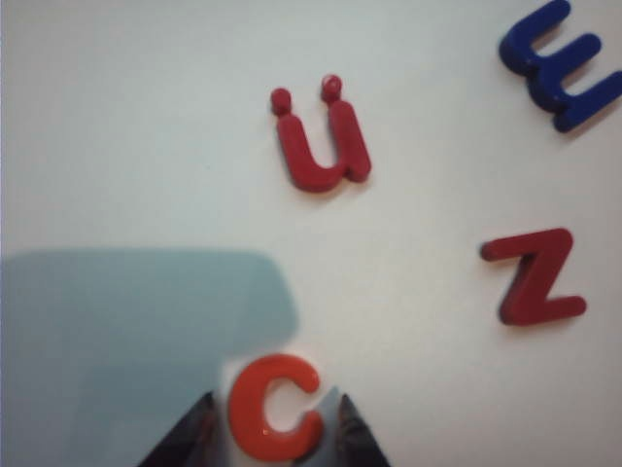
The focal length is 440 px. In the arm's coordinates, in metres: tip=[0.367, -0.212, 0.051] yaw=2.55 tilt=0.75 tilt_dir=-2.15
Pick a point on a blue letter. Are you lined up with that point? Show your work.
Blue letter: at (563, 69)
Going straight down, the gripper lands at: (281, 403)
Offset right in the image ≈ 0.074 m
Offset up in the image ≈ 0.088 m
Image right, in the arm's axes = (cos(yaw), sin(yaw)) = (cos(2.55), sin(2.55)) = (-0.830, 0.558)
Image up, in the arm's axes = (-sin(yaw), cos(yaw)) = (-0.558, -0.830)
Move = offset right * image right + offset up * image up = 0.074 * (-0.830, 0.558) + 0.088 * (-0.558, -0.830) = (-0.111, -0.032) m
Goal = tip + move = (0.367, -0.212) + (-0.111, -0.032) = (0.256, -0.244) m
Length of the move = sqrt((-0.111)^2 + (-0.032)^2) = 0.116 m
Lined up (within 0.02 m)? 0.116 >= 0.02, so no
